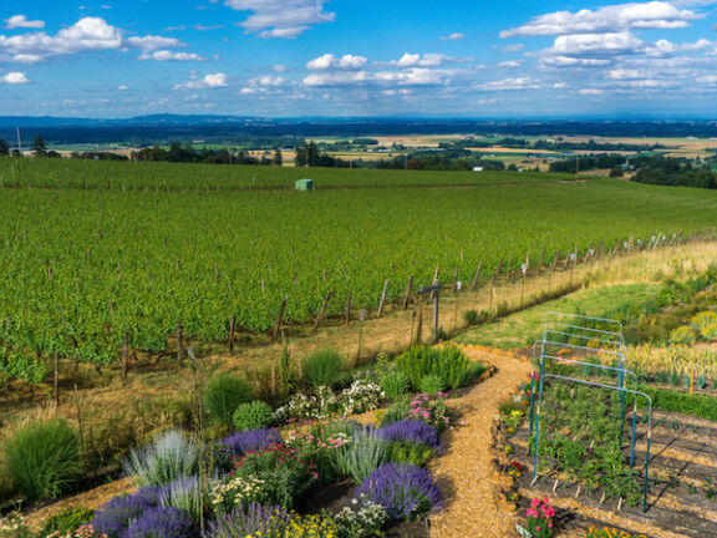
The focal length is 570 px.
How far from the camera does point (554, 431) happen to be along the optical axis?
1003 centimetres

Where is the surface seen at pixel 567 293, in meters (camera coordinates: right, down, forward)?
(8.86, 1.04, 25.18)

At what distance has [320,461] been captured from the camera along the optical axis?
8.69 meters

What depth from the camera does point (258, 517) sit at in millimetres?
6596

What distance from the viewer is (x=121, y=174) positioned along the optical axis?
68616mm

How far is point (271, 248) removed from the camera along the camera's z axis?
30289 millimetres

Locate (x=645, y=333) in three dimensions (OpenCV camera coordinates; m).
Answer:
(8.10, 1.82, 16.87)

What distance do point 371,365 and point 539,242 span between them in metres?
25.4

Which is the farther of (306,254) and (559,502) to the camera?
(306,254)

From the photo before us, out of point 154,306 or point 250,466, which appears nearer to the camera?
point 250,466

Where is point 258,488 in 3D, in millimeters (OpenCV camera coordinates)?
(-1282, 2800, 7219)

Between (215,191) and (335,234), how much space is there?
2897cm

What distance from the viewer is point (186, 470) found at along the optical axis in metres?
8.08

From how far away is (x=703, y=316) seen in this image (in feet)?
58.3

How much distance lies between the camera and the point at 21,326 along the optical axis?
1521 cm

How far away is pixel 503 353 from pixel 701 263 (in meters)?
18.0

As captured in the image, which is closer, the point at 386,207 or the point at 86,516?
the point at 86,516

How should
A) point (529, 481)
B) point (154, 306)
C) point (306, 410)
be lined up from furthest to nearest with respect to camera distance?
point (154, 306) > point (306, 410) > point (529, 481)

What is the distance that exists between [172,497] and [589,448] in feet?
21.4

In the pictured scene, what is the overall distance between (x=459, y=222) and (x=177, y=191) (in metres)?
30.0

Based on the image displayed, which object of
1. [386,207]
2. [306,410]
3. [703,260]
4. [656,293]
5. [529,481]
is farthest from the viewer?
[386,207]

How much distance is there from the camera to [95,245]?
92.7 feet

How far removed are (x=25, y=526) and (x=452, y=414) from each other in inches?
292
